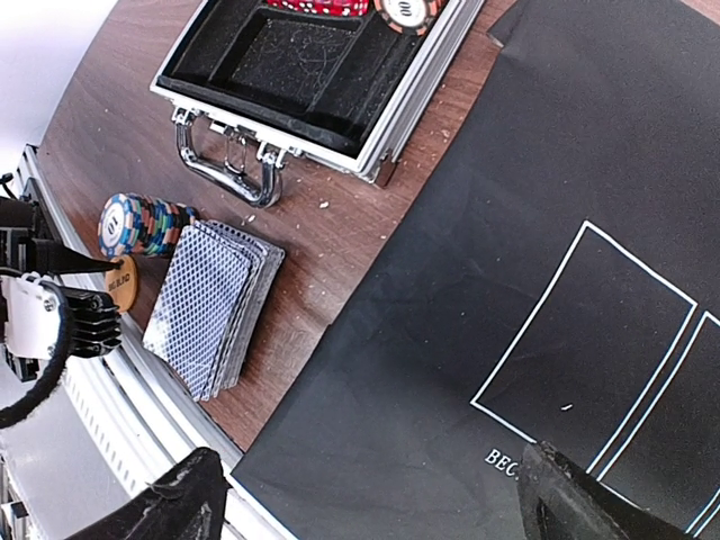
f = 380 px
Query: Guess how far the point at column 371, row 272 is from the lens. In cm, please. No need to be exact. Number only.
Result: 18
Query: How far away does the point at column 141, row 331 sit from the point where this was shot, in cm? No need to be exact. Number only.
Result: 26
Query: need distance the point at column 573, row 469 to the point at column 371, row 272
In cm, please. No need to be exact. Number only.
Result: 12
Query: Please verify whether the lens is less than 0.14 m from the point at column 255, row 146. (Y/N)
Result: N
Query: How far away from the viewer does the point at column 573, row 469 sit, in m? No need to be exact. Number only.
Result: 0.07
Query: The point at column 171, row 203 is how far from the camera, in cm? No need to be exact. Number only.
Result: 23
